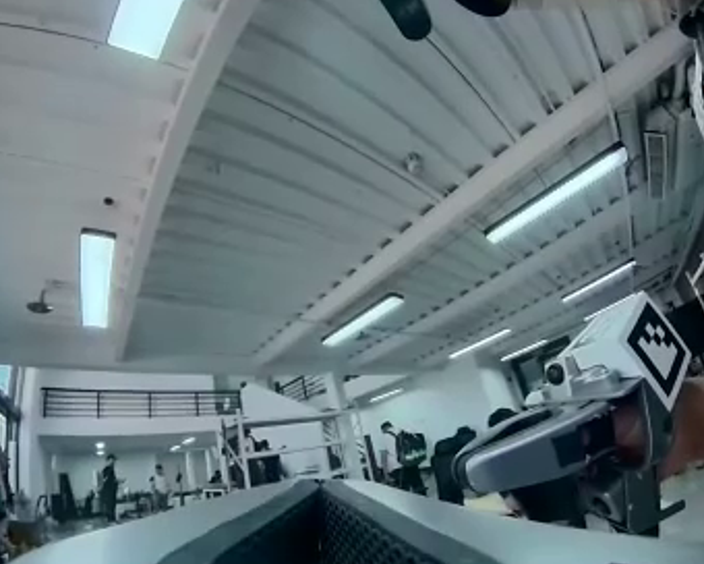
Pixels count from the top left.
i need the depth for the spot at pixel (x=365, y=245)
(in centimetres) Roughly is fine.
Approximately 293cm.
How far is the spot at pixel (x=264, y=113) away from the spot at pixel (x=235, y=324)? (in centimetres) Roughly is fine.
Approximately 259cm.
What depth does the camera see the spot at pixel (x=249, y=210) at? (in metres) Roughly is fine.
Approximately 2.20m.
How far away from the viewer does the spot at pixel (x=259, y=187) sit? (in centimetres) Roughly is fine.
Approximately 206cm.
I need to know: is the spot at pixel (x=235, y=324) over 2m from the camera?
Yes.
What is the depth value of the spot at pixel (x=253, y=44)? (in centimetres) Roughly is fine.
Approximately 131cm.
